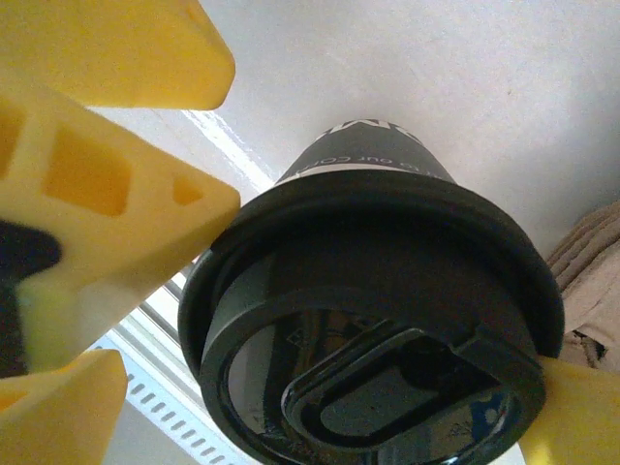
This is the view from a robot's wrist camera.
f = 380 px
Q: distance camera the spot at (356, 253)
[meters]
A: 0.070 metres
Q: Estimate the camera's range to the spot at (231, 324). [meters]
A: 0.072 metres
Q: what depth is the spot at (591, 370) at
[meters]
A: 0.079 metres
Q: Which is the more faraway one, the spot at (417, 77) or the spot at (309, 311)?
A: The spot at (417, 77)
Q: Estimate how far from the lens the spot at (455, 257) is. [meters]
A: 0.073 metres
